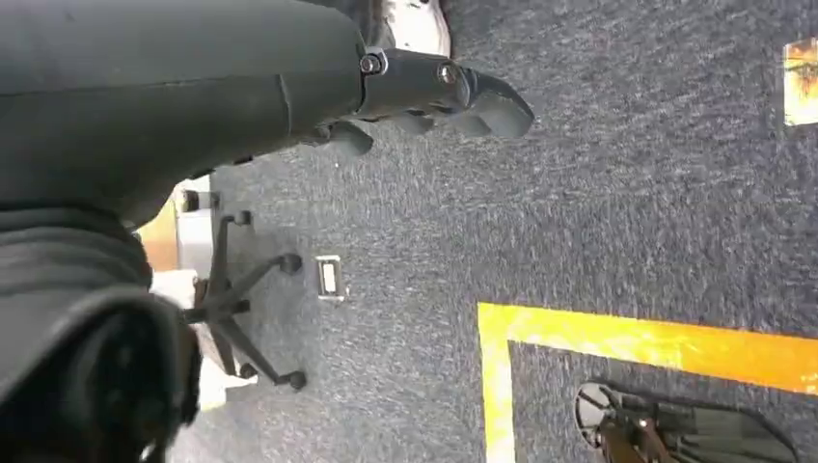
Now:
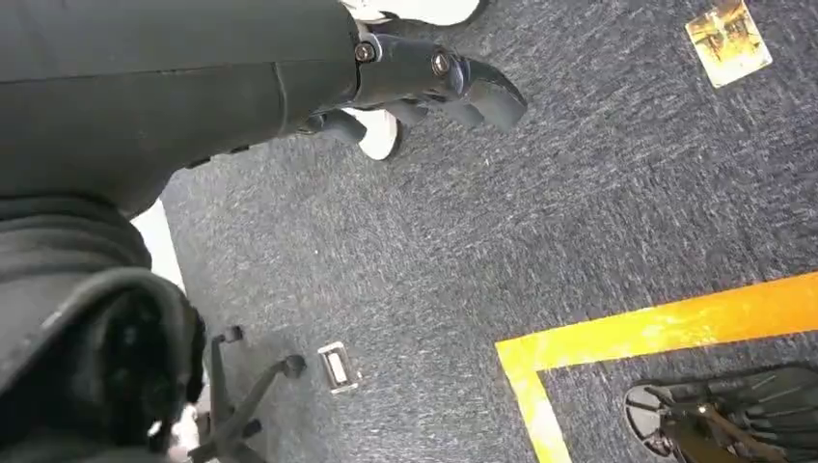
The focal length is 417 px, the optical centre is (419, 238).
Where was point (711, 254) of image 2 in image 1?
[710, 289]
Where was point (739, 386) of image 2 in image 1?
[686, 413]
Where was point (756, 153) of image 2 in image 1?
[800, 206]
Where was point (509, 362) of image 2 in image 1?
[485, 323]
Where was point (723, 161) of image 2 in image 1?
[763, 203]
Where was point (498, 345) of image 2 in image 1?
[480, 306]
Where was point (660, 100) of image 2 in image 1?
[723, 120]
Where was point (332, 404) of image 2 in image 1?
[317, 308]
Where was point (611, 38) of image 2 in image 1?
[699, 35]
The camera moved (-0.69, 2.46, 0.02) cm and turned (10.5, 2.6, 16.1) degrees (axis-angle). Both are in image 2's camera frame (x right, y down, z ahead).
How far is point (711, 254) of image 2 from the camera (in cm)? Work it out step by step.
Same point in image 1: (710, 289)
Lens distortion: small
Corrected for the turn = (710, 289) rotated by (-10.5, -2.6, -16.1) degrees = (702, 284)
Disparity in y = 284 - 254 = 30 px
Pixels from centre = 284 - 238 = 46 px
Depth = (focal length * move down - pixels from centre * move ahead) / disparity = (417 * 2.46 - 46 * 0.02) / 30 = (1025.82 - 0.92) / 30 = 1024.9 / 30 = 34.2 cm
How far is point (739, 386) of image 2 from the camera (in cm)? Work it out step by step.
Same point in image 1: (686, 413)
Lens distortion: small
Corrected for the turn = (686, 413) rotated by (-10.5, -2.6, -16.1) degrees = (731, 416)
Disparity in y = 416 - 386 = 30 px
Pixels from centre = 416 - 238 = 178 px
Depth = (focal length * move down - pixels from centre * move ahead) / disparity = (417 * 2.46 - 178 * 0.02) / 30 = (1025.82 - 3.56) / 30 = 1022.26 / 30 = 34.1 cm
